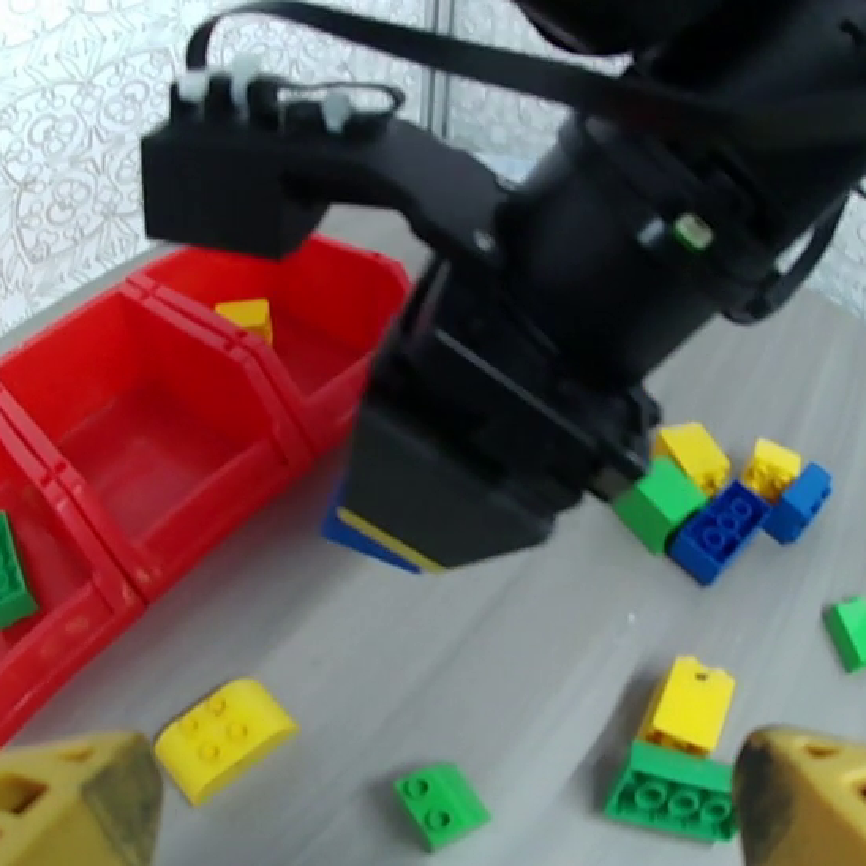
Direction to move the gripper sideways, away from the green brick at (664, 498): left.
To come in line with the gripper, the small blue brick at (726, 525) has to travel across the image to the left.
